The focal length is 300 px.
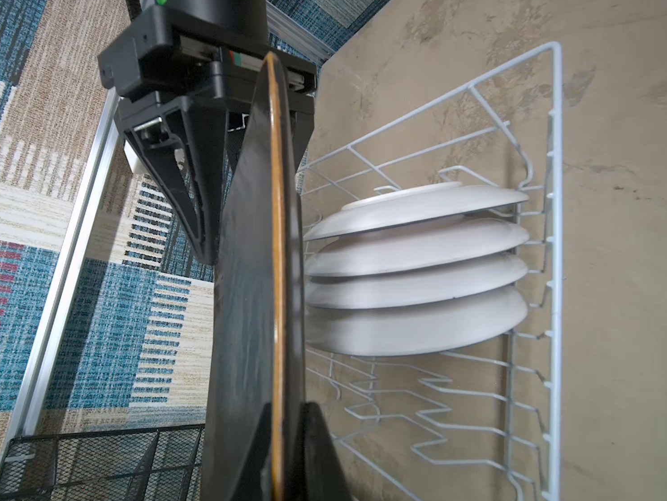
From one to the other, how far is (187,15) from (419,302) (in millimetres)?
185

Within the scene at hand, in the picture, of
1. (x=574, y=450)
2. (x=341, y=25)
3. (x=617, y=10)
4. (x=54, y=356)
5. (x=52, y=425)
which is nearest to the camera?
(x=574, y=450)

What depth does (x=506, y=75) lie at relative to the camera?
36.6 cm

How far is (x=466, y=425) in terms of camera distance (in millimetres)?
316

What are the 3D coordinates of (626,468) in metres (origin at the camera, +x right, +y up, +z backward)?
(0.196, -0.138, -0.238)

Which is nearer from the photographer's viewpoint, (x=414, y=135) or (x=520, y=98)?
(x=520, y=98)

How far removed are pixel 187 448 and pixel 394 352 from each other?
49.0 centimetres

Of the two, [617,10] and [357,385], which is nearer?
[617,10]

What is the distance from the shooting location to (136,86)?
0.394 ft

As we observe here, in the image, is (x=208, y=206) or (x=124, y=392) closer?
(x=208, y=206)

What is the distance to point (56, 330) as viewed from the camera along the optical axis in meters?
0.369

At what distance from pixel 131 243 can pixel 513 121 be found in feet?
1.862

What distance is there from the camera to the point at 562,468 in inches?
10.26

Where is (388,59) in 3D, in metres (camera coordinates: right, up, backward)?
(0.090, 0.308, -0.532)

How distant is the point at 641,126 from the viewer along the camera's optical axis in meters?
0.273

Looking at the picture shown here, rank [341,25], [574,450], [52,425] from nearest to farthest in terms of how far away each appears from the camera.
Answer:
[574,450] → [52,425] → [341,25]

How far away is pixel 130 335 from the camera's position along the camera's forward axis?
0.471 m

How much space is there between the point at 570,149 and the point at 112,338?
637 millimetres

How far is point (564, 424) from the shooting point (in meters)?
0.266

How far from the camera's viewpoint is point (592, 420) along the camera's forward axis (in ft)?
0.836

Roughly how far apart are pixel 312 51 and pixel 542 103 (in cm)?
57.6

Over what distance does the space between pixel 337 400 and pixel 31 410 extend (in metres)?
0.418

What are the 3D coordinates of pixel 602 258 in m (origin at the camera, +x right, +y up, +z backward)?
(0.210, -0.006, -0.272)
